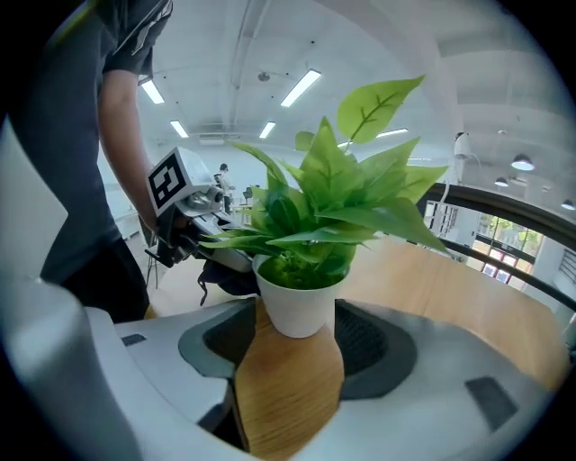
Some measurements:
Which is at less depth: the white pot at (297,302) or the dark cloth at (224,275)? the white pot
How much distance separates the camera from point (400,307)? about 6.8 inches
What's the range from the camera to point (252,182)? about 187.2 inches
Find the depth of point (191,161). about 6.2 inches
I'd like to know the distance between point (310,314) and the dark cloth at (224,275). about 4.7 inches
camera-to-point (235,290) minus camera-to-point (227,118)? about -118.4 inches
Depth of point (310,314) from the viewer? about 5.1 inches
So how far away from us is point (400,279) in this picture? about 9.5 inches
